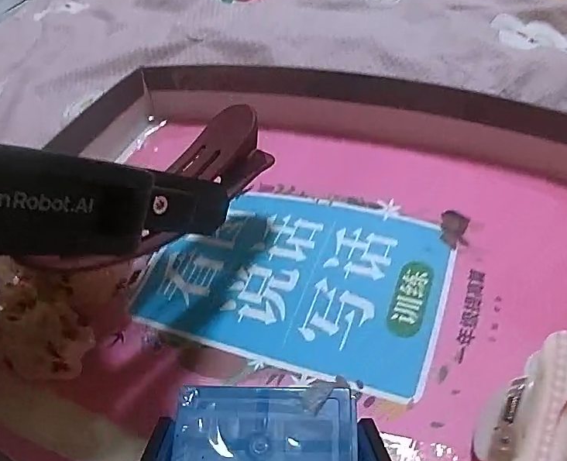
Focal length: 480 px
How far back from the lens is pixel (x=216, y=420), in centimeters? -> 10.1 centimeters, roughly.
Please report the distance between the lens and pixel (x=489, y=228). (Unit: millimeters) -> Estimated at 200 millimeters.
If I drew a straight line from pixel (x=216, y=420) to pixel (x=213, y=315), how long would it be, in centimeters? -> Roughly 8.3 centimeters in a straight line.
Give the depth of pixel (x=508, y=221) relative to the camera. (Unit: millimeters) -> Approximately 202 millimeters.
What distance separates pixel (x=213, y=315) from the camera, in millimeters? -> 182 millimeters or so.
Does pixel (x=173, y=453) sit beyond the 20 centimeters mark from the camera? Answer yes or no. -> no
